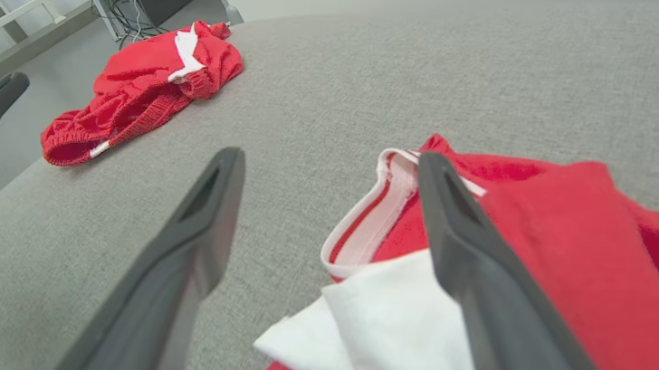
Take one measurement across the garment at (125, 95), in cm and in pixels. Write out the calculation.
Real span ≈ 21.7 cm
Edge pixels: (42, 144), (228, 36)
Apparent span = √((228 − 42)² + (144 − 36)²) = 215 px
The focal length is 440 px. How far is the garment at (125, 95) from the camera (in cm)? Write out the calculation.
Distance from the camera = focal length × real span ÷ apparent span = 440 × 21.7 ÷ 215 = 44.4 cm
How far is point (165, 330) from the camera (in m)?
0.064
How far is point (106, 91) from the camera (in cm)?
45.7
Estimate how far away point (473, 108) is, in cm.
27.2
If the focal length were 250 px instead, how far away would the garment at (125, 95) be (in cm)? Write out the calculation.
Distance from the camera = focal length × real span ÷ apparent span = 250 × 21.7 ÷ 215 = 25.2 cm
